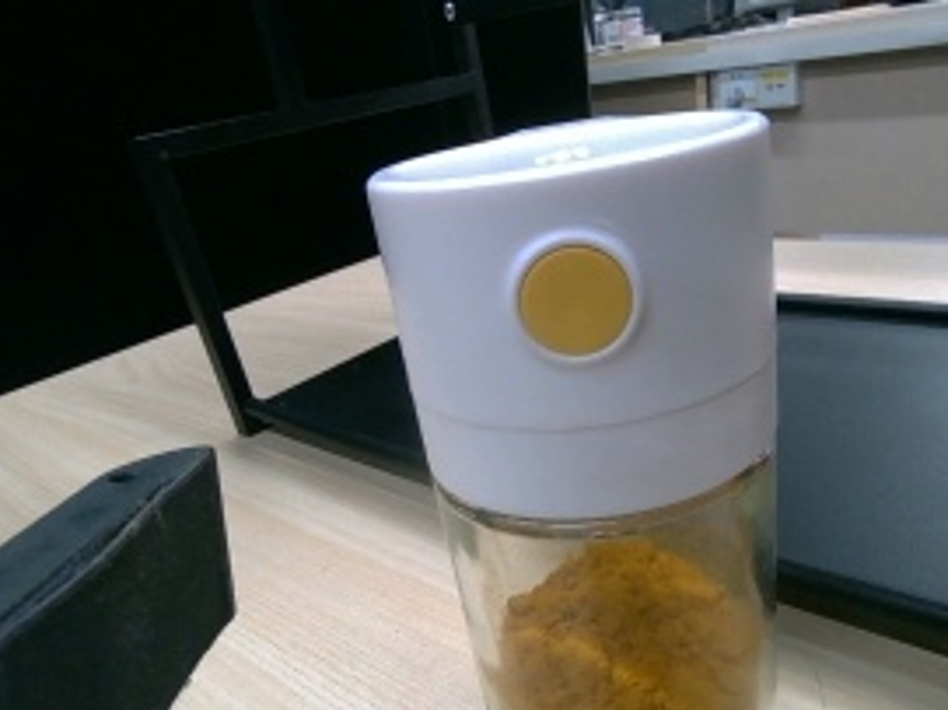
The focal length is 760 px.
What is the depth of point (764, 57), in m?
1.576
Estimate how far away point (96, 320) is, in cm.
115.3
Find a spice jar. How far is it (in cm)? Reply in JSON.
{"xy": [575, 239], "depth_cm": 9.9}
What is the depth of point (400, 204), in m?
0.106
